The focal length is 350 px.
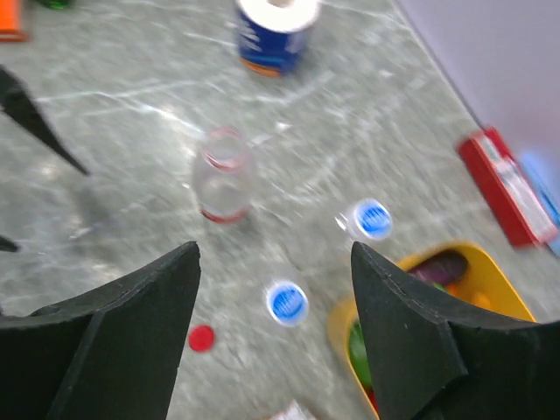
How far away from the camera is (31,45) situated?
18.09 inches

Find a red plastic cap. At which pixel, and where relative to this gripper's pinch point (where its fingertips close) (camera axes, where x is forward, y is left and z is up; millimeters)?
[200, 338], offset (271, 100, -141)

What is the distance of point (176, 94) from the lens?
1.581ft

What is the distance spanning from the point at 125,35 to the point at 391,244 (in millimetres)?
484

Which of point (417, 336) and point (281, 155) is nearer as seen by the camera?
point (417, 336)

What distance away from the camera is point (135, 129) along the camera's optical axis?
0.463 m

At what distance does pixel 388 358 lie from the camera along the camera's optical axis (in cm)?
9.3

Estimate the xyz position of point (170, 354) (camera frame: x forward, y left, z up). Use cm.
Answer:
(11.1, 3.8, -4.8)

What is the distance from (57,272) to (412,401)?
0.459 meters

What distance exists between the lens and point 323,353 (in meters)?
0.452

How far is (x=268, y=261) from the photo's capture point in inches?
18.18

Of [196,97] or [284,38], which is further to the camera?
[196,97]

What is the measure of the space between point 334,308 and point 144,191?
29.5 centimetres

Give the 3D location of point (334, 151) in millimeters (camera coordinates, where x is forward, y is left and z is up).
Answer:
(508, -71, 83)

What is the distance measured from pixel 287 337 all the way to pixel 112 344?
39.8 cm

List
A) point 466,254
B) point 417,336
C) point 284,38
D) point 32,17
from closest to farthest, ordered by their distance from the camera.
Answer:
point 417,336, point 466,254, point 284,38, point 32,17

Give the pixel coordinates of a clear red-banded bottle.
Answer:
(223, 179)

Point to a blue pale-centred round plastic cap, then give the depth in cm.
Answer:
(287, 303), 25.1 cm

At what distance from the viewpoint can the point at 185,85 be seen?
0.487 m

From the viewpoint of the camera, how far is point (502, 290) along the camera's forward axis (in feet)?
1.306
